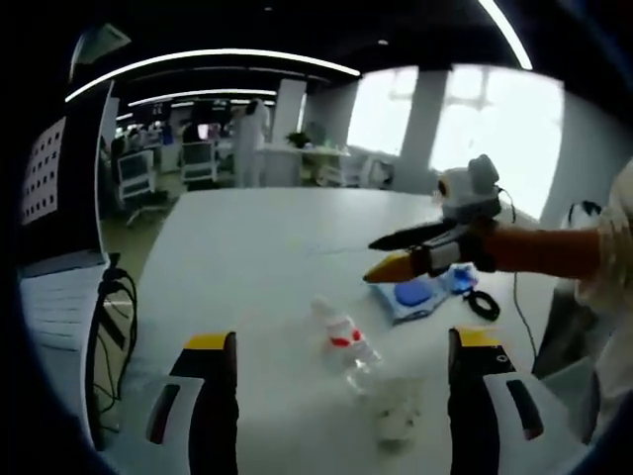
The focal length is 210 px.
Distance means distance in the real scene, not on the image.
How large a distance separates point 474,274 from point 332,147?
353.0cm

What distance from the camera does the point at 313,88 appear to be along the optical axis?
4968 millimetres

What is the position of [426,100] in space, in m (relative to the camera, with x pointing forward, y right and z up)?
(2.423, 1.372, 2.182)

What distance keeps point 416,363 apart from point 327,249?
1.204ft

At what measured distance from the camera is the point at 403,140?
3.00 m

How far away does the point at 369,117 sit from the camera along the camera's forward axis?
3.57 m

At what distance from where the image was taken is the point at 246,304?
352mm

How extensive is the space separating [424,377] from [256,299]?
33.1 cm

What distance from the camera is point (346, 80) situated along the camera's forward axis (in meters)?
3.91

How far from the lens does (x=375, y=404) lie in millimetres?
228

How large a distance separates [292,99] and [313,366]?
5996 mm

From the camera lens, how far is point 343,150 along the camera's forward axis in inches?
135.04

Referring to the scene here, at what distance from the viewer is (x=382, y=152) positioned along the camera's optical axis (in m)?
3.44

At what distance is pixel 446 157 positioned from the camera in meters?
2.40

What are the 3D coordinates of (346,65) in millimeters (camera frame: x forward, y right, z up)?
(3338, 224, 3875)

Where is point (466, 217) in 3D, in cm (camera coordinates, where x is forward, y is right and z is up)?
(20.8, 15.0, 3.1)

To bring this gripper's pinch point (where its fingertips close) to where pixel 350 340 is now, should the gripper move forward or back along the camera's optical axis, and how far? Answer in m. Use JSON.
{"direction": "forward", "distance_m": 0.141}

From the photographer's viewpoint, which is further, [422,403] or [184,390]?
[422,403]

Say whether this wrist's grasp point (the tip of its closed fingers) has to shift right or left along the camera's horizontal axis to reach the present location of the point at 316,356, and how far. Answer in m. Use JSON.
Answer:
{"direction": "left", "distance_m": 0.029}

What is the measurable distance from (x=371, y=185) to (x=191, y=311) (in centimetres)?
314.7

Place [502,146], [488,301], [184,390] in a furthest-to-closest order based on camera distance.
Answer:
[502,146] > [488,301] > [184,390]

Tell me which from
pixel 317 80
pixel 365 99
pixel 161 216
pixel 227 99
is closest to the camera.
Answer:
pixel 161 216

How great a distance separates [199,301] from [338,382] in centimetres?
28.6

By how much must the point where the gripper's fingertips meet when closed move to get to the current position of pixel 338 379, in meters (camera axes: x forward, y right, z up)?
(0.136, 0.006, -0.146)

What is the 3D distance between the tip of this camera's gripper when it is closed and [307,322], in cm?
24.4

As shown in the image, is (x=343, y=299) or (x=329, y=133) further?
(x=329, y=133)

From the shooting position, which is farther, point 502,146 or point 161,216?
point 161,216
